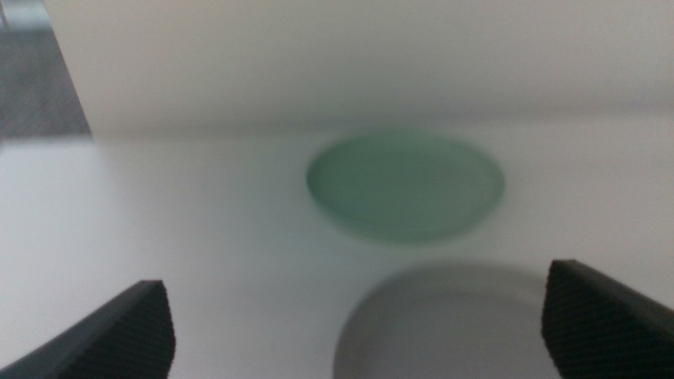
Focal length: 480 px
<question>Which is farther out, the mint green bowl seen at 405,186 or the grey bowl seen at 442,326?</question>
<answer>the mint green bowl</answer>
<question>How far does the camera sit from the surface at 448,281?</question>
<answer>353 millimeters</answer>
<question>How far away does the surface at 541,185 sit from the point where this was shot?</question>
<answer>453 millimeters</answer>
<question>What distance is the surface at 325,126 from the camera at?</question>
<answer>624 millimeters</answer>
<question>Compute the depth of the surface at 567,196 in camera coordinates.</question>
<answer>439 millimeters</answer>
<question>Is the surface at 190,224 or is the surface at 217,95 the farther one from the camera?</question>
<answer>the surface at 217,95</answer>
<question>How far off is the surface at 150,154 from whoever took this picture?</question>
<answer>515 millimeters</answer>
